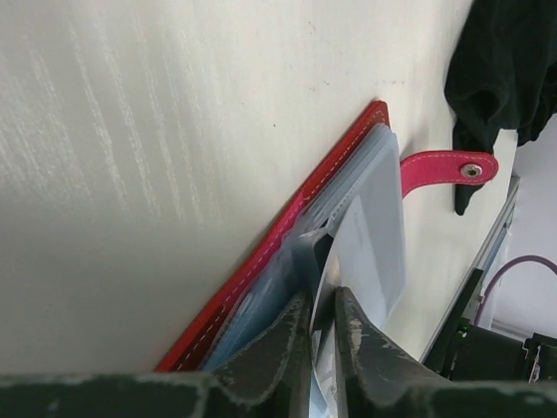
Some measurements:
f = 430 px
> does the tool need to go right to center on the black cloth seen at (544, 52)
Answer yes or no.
yes
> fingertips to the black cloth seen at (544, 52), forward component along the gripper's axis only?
18.8 centimeters
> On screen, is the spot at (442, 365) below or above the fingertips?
below
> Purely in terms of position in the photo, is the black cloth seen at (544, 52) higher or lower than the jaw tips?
higher
